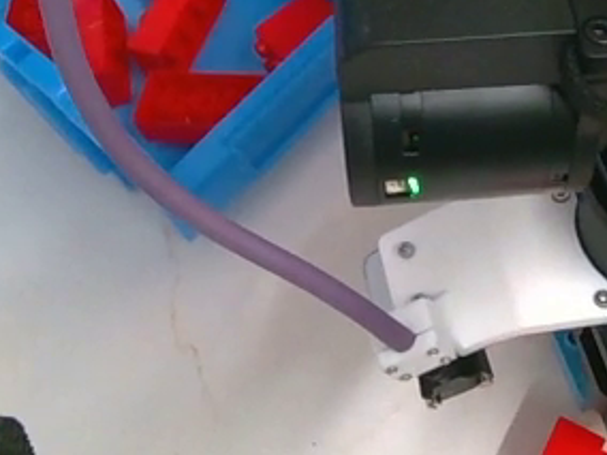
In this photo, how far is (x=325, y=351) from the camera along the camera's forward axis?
381mm

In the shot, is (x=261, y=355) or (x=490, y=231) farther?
(x=261, y=355)

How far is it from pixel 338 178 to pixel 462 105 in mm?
238

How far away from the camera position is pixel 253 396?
1.251 feet

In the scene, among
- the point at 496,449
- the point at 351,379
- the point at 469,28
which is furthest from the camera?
the point at 351,379

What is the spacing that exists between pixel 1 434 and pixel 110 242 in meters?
0.343

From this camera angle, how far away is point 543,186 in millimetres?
193

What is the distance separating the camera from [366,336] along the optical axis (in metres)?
0.380

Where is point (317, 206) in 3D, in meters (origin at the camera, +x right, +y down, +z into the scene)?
(0.007, -0.011, 0.414)

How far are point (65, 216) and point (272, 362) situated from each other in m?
0.138

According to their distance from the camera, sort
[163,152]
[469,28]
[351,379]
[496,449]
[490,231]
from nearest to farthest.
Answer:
[469,28], [490,231], [496,449], [351,379], [163,152]

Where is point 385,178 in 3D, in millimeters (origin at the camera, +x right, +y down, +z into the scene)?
(19, -11, 190)

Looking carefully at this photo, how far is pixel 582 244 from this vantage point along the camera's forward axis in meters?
0.247

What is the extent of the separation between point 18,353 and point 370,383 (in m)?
0.168

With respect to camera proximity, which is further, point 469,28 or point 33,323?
point 33,323

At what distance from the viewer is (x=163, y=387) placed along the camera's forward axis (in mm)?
393

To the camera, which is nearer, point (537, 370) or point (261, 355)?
point (537, 370)

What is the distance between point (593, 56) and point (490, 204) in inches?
4.53

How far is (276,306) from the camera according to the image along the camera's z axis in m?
0.396

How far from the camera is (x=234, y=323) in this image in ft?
1.305

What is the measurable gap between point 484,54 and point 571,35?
0.018 meters

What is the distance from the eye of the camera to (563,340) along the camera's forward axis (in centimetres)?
33.1

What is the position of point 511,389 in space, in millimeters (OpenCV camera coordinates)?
(88, 69, 353)
